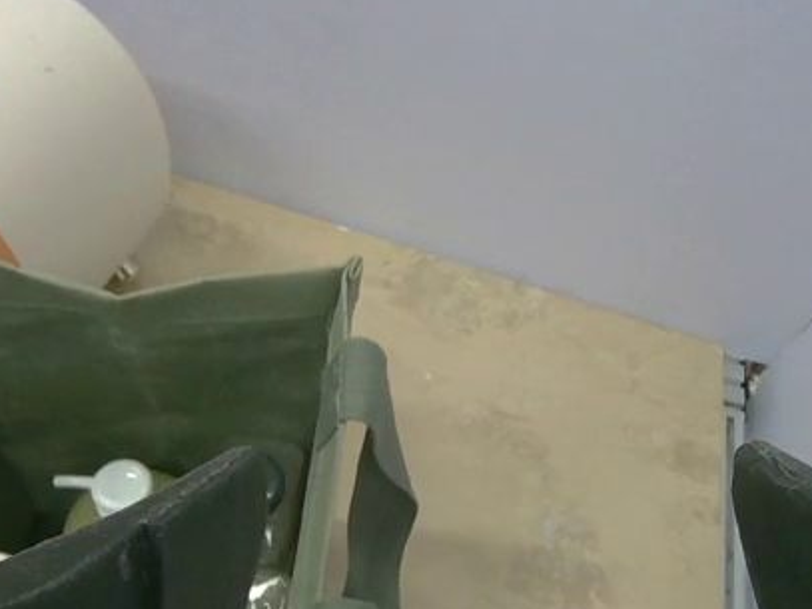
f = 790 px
Prompt: How close are the fingertips to the canvas bag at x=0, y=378, distance-wise? [millimetres]
Response: ~343 mm

